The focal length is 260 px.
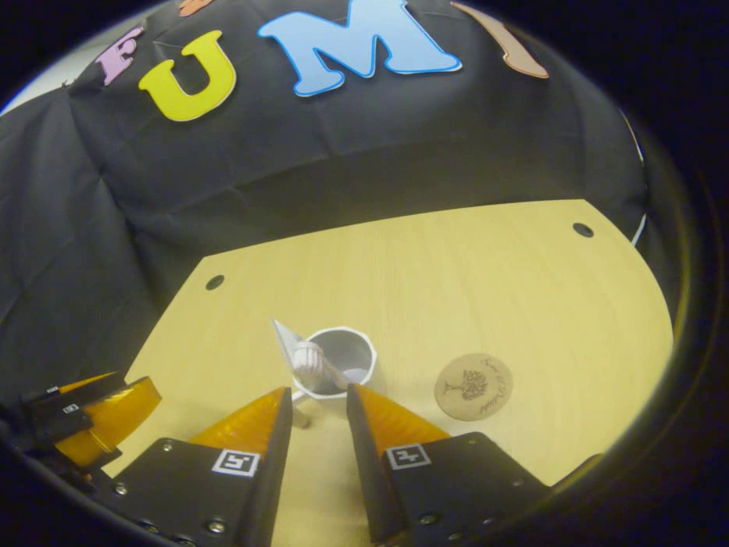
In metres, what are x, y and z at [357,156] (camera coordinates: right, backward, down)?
(-0.001, -0.546, -0.307)

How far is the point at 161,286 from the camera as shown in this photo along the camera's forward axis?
0.751 m

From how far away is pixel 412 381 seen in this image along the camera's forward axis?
267 mm

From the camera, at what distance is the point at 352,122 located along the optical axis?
1.586 feet

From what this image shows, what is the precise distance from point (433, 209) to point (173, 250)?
85.9 centimetres

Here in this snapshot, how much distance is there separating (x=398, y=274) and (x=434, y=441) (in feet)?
1.211

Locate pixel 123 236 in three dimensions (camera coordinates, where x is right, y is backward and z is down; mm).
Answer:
(-815, -598, -185)

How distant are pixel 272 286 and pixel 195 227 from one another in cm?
49.4

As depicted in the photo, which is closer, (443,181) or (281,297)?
(281,297)

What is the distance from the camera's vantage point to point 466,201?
0.582 meters

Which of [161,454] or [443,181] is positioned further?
[443,181]

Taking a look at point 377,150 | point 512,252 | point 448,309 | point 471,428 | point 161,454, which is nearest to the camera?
point 161,454

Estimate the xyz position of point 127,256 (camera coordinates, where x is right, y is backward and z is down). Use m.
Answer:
(-0.824, -0.628, -0.101)

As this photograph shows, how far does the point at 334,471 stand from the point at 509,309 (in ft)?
1.024

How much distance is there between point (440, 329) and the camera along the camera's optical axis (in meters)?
0.323

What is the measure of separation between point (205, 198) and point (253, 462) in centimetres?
81.7

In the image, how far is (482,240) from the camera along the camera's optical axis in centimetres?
45.9

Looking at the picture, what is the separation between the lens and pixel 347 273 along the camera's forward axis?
47.5 centimetres

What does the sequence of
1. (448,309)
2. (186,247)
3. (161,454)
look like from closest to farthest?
(161,454) < (448,309) < (186,247)

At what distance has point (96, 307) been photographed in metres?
0.516

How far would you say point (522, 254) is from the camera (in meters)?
0.397

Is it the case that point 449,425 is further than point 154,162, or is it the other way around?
point 154,162

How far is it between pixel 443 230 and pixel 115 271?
3.501 feet
